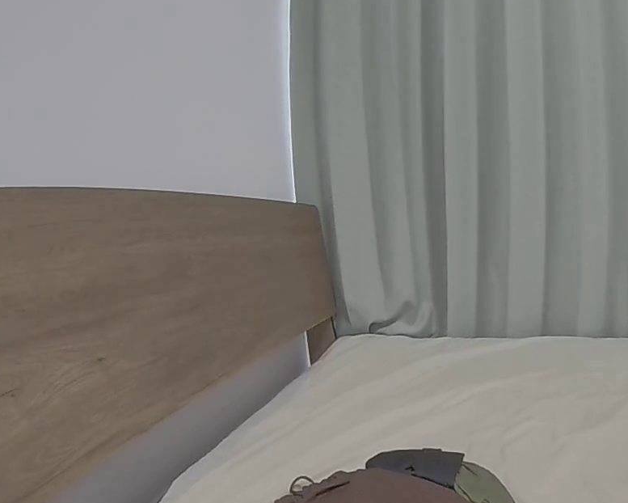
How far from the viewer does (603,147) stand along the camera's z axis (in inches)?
46.05

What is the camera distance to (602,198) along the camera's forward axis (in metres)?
1.18

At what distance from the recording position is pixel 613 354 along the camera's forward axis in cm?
99.0

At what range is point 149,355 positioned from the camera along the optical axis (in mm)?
732

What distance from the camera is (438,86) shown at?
1360 millimetres

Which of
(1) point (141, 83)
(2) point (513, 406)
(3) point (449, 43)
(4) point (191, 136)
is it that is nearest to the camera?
(2) point (513, 406)

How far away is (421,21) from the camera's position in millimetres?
1382

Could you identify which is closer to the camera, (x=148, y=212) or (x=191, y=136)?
(x=148, y=212)

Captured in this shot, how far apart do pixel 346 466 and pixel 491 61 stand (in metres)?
1.30

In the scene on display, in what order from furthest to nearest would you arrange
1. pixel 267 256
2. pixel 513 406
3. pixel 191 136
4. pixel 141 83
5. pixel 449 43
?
pixel 449 43 → pixel 267 256 → pixel 191 136 → pixel 141 83 → pixel 513 406

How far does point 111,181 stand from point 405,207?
0.93 meters

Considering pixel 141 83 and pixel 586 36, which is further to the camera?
pixel 586 36

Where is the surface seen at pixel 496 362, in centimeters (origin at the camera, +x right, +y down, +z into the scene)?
(49.1, 29.7, 105.1)

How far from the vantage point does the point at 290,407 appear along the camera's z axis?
91.4 centimetres

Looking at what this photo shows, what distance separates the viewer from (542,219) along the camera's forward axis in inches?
50.44

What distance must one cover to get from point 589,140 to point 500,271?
0.54 m

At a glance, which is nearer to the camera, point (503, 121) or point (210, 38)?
point (210, 38)

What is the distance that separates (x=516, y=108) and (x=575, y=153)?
0.24 metres

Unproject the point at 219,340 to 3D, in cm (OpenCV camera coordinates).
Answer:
(-20.6, 18.1, 91.9)

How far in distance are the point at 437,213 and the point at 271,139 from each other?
23.36 inches

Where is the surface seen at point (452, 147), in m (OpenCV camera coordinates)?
(0.434, -0.357, 1.361)

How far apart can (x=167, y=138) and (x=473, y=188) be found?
93.6cm

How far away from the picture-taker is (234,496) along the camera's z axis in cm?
58.3
